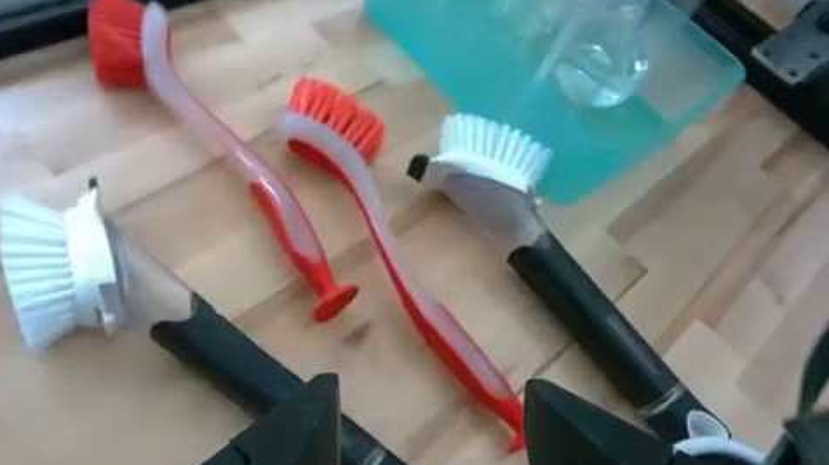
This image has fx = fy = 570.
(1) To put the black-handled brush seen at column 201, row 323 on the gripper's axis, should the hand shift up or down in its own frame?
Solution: down
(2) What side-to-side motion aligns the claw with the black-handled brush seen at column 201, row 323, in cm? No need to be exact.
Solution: 11 cm to the left
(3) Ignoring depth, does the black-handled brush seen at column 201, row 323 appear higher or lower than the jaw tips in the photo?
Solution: higher
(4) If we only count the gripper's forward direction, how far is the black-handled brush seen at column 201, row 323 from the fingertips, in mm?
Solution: approx. 170 mm
